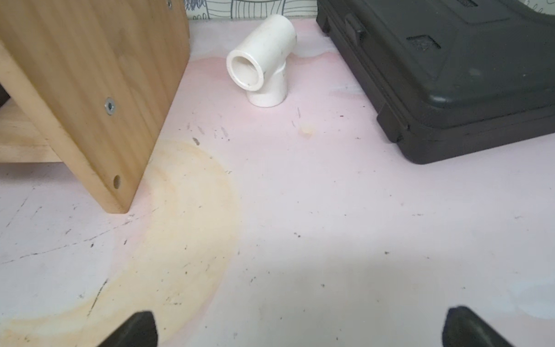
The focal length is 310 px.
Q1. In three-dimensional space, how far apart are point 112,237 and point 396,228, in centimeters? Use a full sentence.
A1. In the real scene, point 112,237 and point 396,228 are separated by 18.3 cm, point to point.

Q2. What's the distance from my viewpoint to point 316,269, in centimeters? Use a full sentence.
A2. The distance from the camera to point 316,269 is 18.8 cm.

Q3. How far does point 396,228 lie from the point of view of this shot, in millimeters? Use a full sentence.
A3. Looking through the camera, point 396,228 is about 200 mm away.

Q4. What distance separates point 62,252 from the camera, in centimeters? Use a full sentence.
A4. Point 62,252 appears at a camera distance of 20.3 cm.

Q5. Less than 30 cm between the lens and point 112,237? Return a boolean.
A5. true

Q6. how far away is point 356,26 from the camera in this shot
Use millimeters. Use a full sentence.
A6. The camera is separated from point 356,26 by 251 mm.

